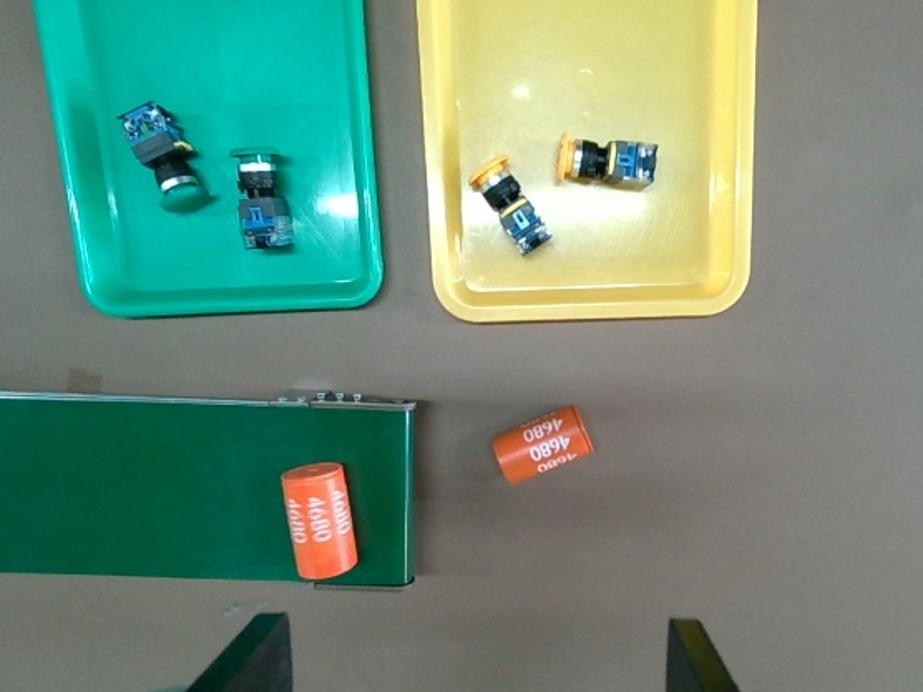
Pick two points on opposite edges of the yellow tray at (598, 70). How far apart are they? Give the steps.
Real size ~ 26.5 cm
Opposite edges: (427, 160), (751, 160)
Size in the image = 751 - 427 = 324 px
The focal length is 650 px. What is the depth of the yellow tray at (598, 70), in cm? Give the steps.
Distance = focal length * real size / size in the image = 650 * 26.5 / 324 = 53.2 cm
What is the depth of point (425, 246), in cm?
55.3
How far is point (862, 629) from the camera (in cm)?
62.0
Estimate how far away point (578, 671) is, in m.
0.625
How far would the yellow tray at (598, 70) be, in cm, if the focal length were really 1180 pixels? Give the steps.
Distance = focal length * real size / size in the image = 1180 * 26.5 / 324 = 96.5 cm
